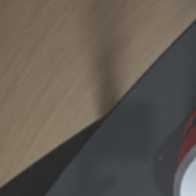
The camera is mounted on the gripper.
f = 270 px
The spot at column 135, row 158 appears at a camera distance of 25.3 centimetres.
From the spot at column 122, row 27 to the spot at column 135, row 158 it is 73.5 centimetres.
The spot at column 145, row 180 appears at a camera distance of 25.3 centimetres.
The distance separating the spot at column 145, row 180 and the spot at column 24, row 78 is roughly 94.1 centimetres.
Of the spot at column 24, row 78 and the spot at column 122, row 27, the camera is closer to the spot at column 122, row 27.
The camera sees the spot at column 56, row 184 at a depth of 29.4 centimetres.
